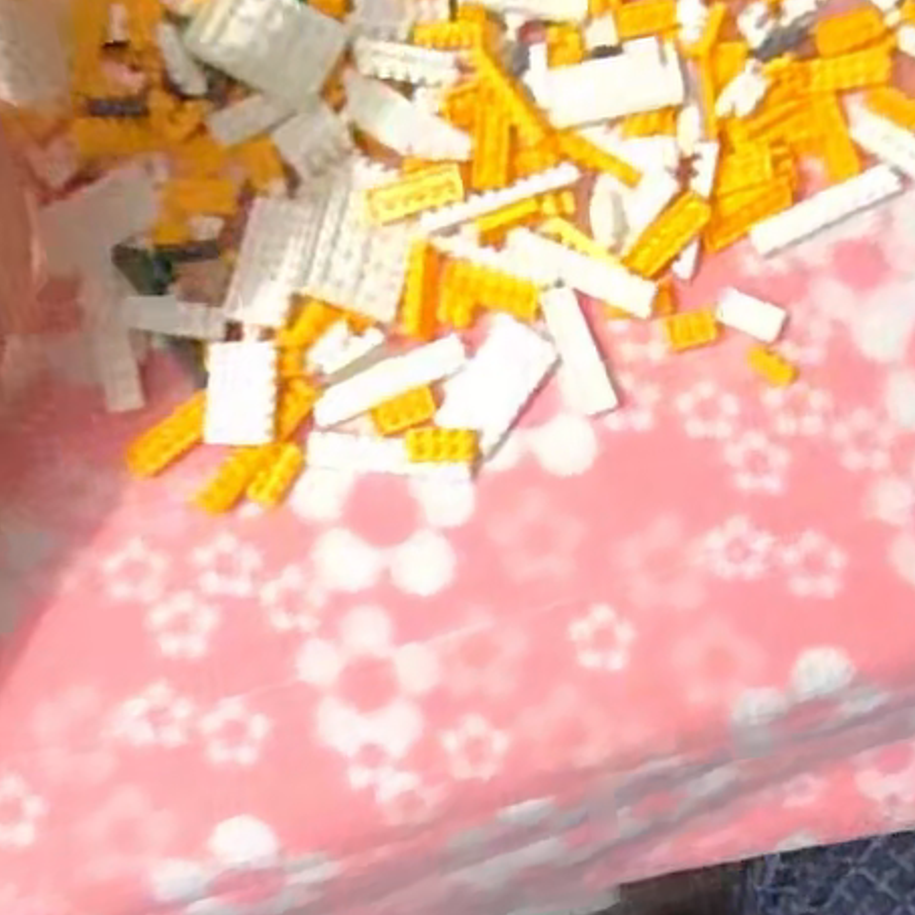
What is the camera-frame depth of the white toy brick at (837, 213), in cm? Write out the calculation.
Opposite edges: (753, 246), (899, 174)
Physical size across the line of sight: about 4.1 cm
Size in the image = sqrt((899 - 753)^2 + (246 - 174)^2) = 163 px
Focal length: about 1150 px
Distance from the camera = focal length * physical size / size in the image = 1150 * 4.1 / 163 = 28.9 cm
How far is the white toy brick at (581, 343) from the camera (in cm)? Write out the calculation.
Opposite edges: (549, 287), (600, 416)
Physical size across the line of sight: about 3.4 cm
Size in the image = sqrt((600 - 549)^2 + (416 - 287)^2) = 139 px
Distance from the camera = focal length * physical size / size in the image = 1150 * 3.4 / 139 = 28.1 cm
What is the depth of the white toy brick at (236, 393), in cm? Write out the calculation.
Opposite edges: (241, 339), (241, 449)
Physical size across the line of sight: about 2.6 cm
Size in the image = 449 - 339 = 110 px
Distance from the camera = focal length * physical size / size in the image = 1150 * 2.6 / 110 = 27.2 cm
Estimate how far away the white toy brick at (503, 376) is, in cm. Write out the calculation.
Opposite edges: (532, 326), (463, 430)
Physical size across the line of sight: about 3.1 cm
Size in the image = sqrt((532 - 463)^2 + (430 - 326)^2) = 125 px
Distance from the camera = focal length * physical size / size in the image = 1150 * 3.1 / 125 = 28.5 cm
